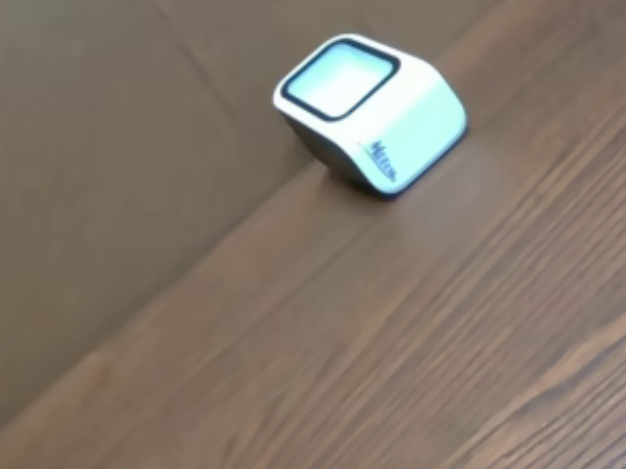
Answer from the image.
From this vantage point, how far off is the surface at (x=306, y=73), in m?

0.552

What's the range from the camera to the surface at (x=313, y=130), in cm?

51.0

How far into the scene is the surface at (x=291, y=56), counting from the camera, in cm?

62.7

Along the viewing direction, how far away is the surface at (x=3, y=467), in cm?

54.3

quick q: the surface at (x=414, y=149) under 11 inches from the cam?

No

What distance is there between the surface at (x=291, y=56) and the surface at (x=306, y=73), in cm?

8.3

